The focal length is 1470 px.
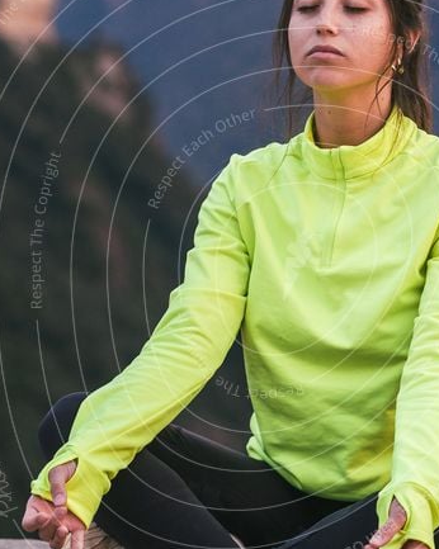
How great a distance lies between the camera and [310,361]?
4.04 meters

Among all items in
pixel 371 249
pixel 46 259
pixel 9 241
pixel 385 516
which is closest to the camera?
pixel 385 516

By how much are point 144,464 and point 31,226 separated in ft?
106

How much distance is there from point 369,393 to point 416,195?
56 centimetres

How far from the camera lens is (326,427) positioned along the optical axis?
13.2ft

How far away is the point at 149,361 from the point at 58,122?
3831cm

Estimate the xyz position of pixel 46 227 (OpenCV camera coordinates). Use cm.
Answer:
(-463, -126, 3970)

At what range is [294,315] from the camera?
13.3 ft

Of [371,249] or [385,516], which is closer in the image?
[385,516]

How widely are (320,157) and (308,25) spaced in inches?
16.5

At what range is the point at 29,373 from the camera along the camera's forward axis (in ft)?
97.1

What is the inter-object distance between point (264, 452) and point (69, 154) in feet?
131

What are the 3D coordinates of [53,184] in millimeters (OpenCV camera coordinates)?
(-4388, -2389, 39327)

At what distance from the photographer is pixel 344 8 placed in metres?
3.97

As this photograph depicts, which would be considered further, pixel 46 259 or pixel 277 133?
pixel 46 259

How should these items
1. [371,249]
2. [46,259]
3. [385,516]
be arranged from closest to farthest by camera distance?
[385,516], [371,249], [46,259]

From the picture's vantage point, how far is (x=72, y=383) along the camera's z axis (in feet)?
100

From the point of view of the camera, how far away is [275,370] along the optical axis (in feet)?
13.5

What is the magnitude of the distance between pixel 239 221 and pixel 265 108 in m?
0.46

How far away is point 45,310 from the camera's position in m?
33.1

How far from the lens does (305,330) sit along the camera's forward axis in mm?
4026

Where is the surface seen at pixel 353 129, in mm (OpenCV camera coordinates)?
(381, -412, 4173)

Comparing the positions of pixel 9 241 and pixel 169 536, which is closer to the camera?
pixel 169 536
